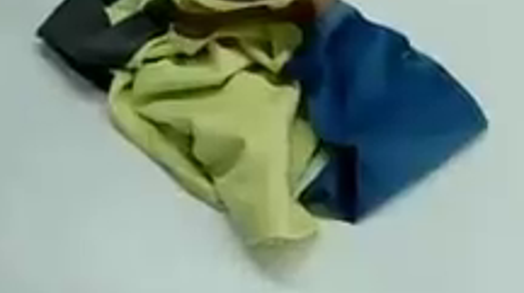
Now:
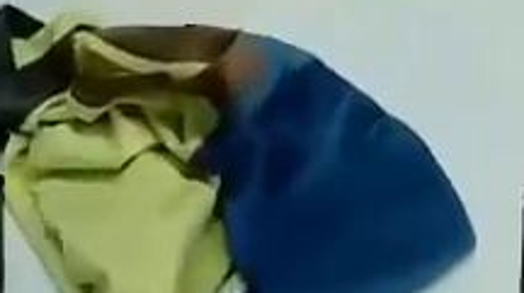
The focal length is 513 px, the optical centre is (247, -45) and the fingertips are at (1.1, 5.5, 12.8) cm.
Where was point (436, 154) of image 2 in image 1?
[450, 73]
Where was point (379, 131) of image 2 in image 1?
[409, 57]
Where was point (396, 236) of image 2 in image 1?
[432, 119]
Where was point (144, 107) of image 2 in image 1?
[238, 38]
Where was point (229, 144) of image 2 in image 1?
[307, 60]
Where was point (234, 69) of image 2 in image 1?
out of view
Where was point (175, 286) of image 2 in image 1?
[286, 154]
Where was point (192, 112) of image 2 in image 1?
[280, 36]
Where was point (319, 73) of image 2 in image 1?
[358, 22]
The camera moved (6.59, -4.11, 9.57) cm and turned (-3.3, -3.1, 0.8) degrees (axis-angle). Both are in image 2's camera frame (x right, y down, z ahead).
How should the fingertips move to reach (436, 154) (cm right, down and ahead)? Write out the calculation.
In image 1: (450, 73)
Lens distortion: too large to triangulate
Estimated depth ≈ 24.1 cm
Right of the camera ≈ 9.9 cm
Down from the camera ≈ 10.5 cm
From the fingertips = (right, down, depth) - fingertips = (9.9, 10.5, 24.1) - (1.1, 5.5, 12.8) = (8.8, 5.0, 11.3) cm
Would closing now pinch that exact spot? no
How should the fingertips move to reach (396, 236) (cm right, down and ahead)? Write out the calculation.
In image 1: (432, 119)
Lens distortion: too large to triangulate
Estimated depth ≈ 19.6 cm
Right of the camera ≈ 6.6 cm
Down from the camera ≈ 12.5 cm
From the fingertips = (right, down, depth) - fingertips = (6.6, 12.5, 19.6) - (1.1, 5.5, 12.8) = (5.5, 7.0, 6.8) cm
Would closing now pinch that exact spot? no
